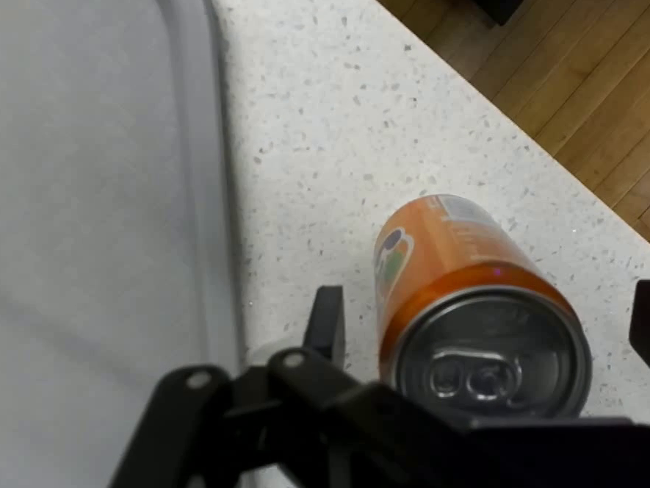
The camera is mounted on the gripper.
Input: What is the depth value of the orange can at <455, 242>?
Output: 156 mm
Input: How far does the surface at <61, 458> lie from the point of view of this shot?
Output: 272 mm
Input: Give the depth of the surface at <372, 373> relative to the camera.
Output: 253 mm
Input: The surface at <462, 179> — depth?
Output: 223 mm
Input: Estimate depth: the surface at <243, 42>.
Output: 214 mm
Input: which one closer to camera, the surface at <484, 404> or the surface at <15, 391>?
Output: the surface at <484, 404>
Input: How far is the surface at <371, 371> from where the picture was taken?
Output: 252 mm
